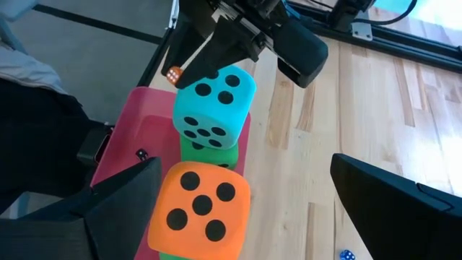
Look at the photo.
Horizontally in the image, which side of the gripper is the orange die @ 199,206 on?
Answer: left
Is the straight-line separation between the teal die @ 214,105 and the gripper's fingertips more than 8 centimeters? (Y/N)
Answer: Y.
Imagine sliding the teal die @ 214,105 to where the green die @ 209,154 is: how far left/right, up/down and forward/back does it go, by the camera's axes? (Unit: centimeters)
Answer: left: 1.0, then down: 5.8, then forward: 6.0
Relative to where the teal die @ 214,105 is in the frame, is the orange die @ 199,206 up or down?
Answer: down
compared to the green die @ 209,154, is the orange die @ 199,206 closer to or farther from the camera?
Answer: closer
